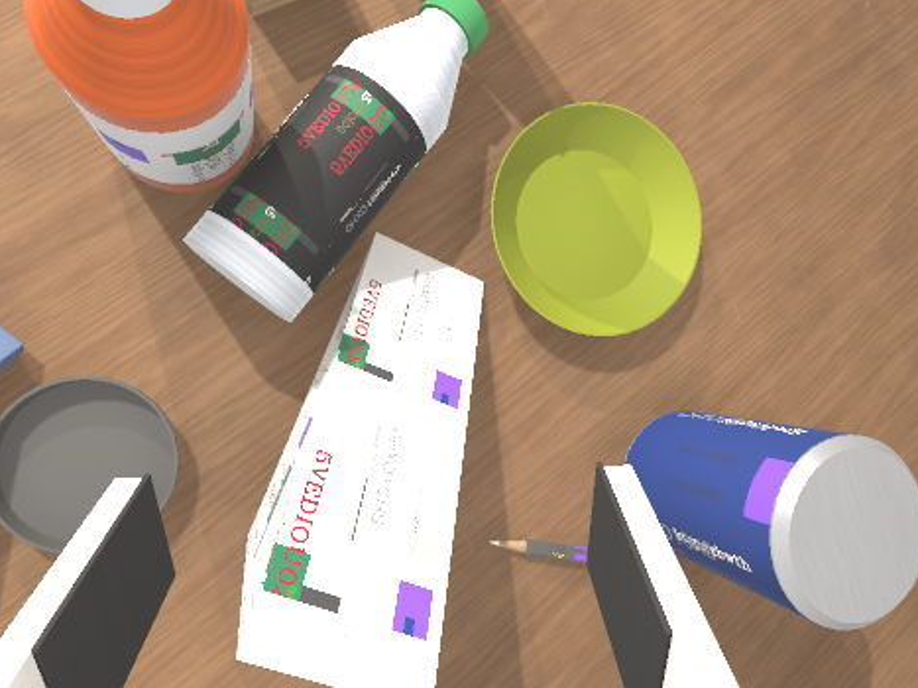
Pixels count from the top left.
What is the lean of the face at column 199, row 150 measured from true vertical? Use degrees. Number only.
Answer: 0
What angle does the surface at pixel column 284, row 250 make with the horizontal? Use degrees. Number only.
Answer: 17
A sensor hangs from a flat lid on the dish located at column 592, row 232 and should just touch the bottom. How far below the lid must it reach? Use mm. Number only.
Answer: 15
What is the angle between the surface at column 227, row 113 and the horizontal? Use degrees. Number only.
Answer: 90
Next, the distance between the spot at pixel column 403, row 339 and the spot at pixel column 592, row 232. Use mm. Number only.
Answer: 125
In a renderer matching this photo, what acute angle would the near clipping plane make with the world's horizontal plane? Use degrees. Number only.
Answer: 17
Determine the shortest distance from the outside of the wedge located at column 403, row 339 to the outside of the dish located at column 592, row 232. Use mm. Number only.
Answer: 17
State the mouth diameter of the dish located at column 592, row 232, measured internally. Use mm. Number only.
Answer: 114
